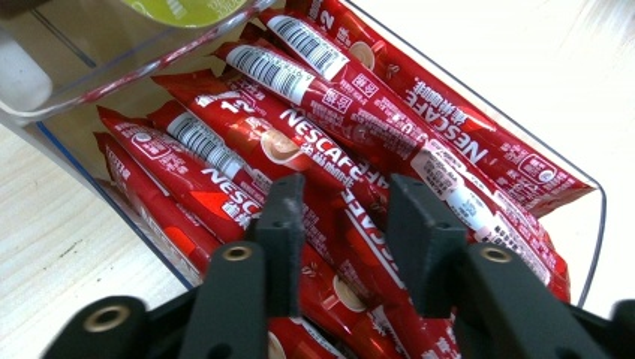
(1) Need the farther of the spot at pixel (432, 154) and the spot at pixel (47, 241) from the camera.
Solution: spot at pixel (47, 241)
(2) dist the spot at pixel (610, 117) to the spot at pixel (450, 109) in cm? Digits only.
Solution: 16.8
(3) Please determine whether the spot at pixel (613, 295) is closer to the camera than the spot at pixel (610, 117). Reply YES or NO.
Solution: YES
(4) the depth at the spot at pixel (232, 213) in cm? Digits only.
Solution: 10.0
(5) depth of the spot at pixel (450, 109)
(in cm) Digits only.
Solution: 12.5
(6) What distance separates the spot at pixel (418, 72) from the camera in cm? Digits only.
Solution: 12.7
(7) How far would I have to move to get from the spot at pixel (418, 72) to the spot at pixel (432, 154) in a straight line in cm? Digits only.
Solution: 4.3
